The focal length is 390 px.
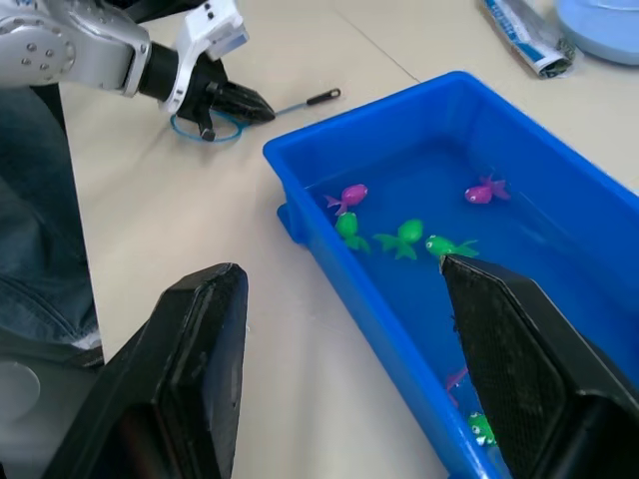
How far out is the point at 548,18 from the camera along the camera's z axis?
20.57 inches

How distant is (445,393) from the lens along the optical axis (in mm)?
183

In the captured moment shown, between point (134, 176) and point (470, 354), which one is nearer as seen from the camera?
point (470, 354)

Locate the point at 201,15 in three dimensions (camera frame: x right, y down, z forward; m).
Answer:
(-0.099, -0.187, 0.326)

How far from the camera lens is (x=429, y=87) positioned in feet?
1.020

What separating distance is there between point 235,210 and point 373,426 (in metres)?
0.214

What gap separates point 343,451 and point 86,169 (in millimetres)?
359

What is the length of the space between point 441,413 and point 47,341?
0.904 meters

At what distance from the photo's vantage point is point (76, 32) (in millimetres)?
281

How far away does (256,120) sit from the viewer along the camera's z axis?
0.409 m

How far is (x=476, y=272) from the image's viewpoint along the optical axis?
81 mm

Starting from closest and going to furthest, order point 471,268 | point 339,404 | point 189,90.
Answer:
1. point 471,268
2. point 339,404
3. point 189,90

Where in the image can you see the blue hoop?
[239,129]

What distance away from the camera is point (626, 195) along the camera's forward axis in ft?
0.823

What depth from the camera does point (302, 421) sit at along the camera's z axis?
9.95 inches

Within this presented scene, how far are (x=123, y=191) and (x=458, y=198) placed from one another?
1.031ft

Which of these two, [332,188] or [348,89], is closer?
[332,188]

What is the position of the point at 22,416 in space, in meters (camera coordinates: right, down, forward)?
(-0.239, 0.145, 0.312)
